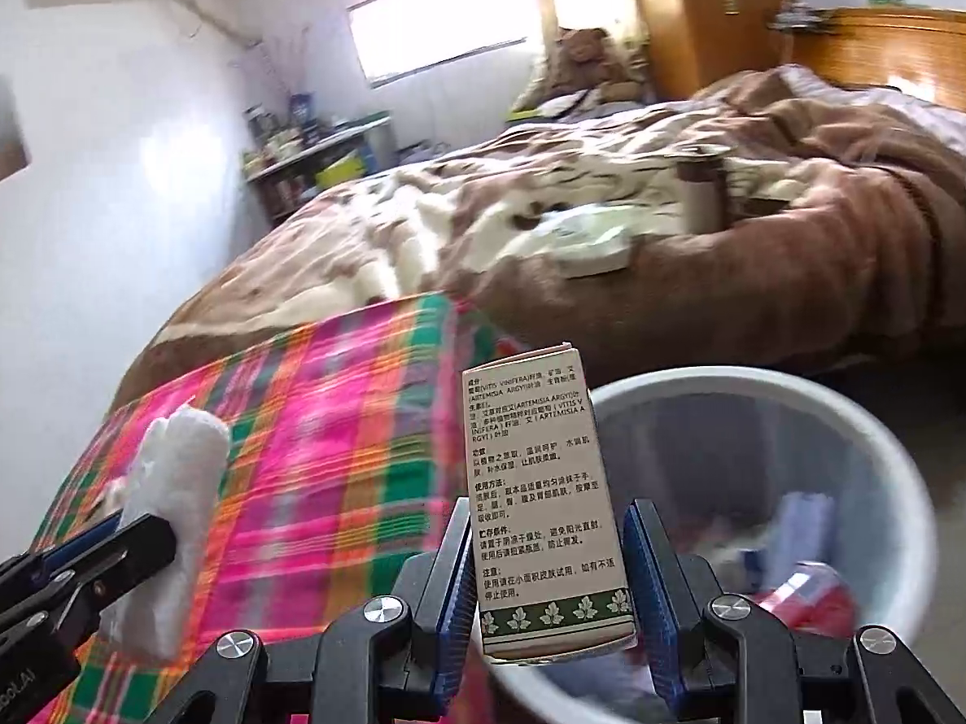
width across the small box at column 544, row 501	2.9 cm
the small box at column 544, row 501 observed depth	10.1 cm
